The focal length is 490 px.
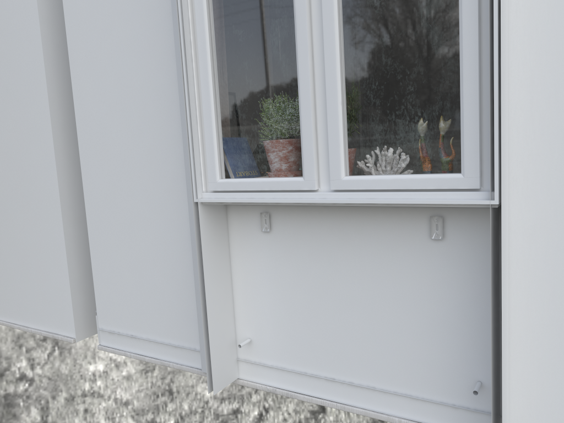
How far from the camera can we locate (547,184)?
4.54 feet

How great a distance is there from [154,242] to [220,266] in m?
0.45

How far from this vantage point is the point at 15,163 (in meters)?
2.79

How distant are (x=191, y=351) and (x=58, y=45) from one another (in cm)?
174

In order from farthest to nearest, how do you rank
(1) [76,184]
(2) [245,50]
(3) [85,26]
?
(1) [76,184] → (3) [85,26] → (2) [245,50]

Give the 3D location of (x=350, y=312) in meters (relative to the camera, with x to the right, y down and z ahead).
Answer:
(0.25, 0.38, 1.80)

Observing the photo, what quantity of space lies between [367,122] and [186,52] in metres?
0.75

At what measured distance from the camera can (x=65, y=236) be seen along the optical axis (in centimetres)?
265

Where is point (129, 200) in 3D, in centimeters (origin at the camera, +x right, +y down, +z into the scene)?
(-73, -4, 233)

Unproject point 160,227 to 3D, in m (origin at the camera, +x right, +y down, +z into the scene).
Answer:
(-0.56, 0.08, 2.25)

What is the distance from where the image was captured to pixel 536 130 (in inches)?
54.3

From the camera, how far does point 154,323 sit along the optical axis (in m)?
2.36

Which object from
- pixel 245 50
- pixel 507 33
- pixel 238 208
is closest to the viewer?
pixel 507 33

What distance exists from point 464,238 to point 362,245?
35 centimetres

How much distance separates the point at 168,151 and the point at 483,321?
56.2 inches

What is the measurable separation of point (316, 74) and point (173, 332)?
139 centimetres

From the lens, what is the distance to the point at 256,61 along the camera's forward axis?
5.67 feet

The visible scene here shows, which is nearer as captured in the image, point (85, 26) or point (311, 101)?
point (311, 101)

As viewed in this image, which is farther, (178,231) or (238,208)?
(178,231)

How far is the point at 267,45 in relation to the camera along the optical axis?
1694 mm

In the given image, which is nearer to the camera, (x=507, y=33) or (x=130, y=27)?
(x=507, y=33)

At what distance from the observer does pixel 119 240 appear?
7.91ft

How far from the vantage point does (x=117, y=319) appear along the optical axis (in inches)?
98.5
